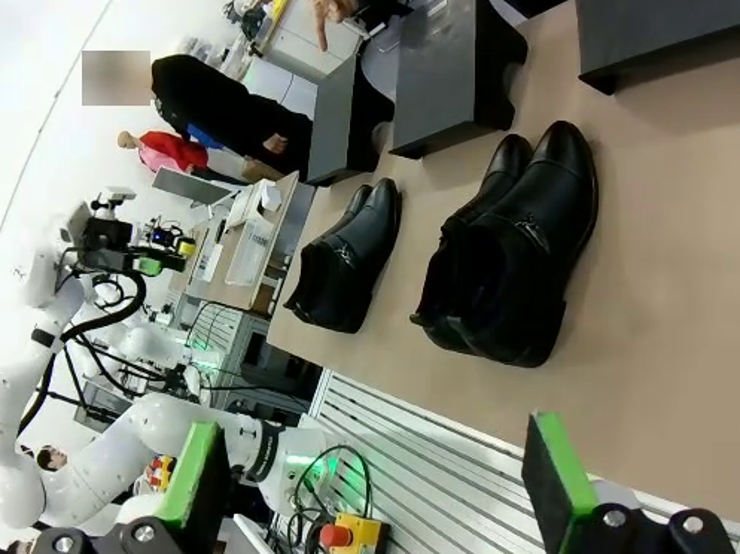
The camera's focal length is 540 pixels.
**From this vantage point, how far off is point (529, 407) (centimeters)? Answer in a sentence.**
It's 50.0 centimeters away.

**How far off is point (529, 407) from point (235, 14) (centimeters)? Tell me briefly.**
approx 492.1 centimeters

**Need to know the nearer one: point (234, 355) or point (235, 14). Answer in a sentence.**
The nearer one is point (234, 355).

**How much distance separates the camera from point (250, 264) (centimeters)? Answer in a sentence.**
It's 230.8 centimeters away.

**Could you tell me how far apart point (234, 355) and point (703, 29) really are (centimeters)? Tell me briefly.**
Around 198.5 centimeters.

